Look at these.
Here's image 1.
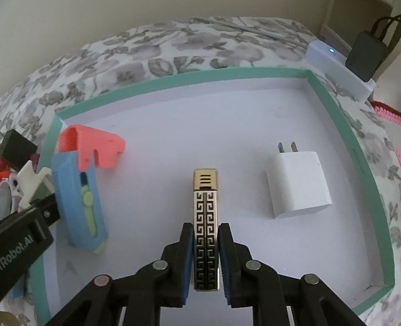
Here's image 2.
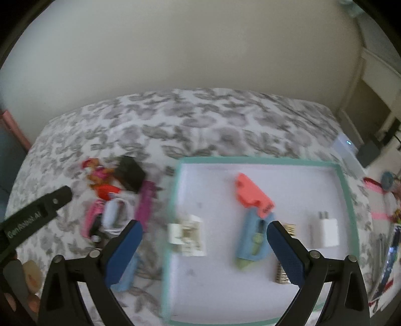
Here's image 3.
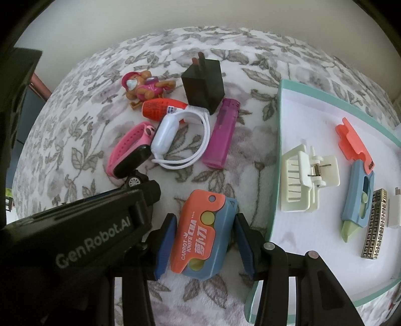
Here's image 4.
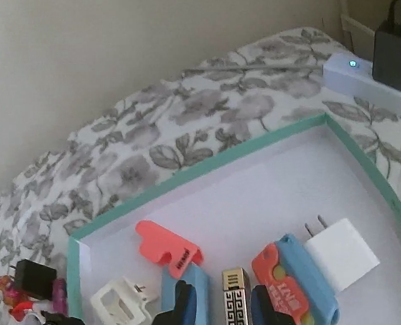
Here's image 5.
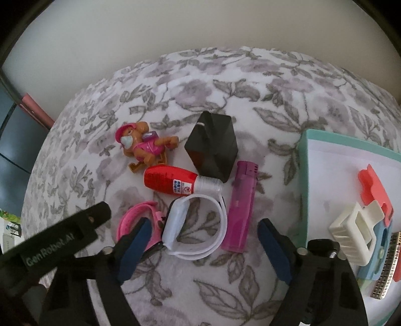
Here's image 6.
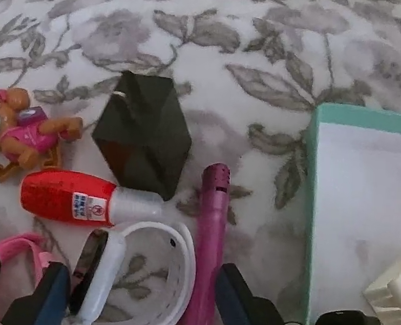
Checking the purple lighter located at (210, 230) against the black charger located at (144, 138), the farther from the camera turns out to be the purple lighter.
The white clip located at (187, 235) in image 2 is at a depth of 15.6 cm.
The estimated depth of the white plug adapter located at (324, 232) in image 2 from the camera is 15.3 cm.
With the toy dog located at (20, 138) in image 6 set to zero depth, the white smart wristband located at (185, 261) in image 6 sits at -2.4 cm.
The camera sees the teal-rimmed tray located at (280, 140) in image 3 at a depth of 10.8 cm.
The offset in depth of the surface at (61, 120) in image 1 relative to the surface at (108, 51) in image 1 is -10.3 cm.
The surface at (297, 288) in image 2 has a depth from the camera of 14.2 cm.
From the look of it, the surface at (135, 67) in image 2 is 36.1 cm from the camera.
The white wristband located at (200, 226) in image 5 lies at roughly 13.4 cm from the camera.
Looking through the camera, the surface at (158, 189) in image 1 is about 14.8 cm away.
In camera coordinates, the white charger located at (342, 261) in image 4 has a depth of 13.6 cm.
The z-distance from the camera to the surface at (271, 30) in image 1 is 27.7 cm.
